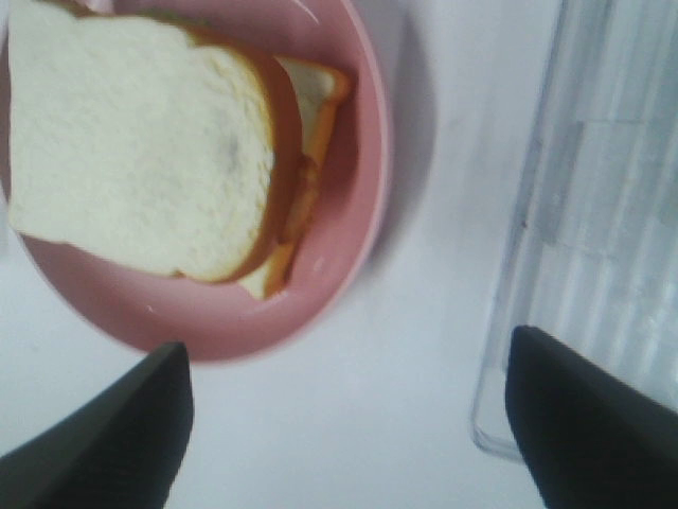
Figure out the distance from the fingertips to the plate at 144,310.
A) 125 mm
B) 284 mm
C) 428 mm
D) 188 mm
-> D)
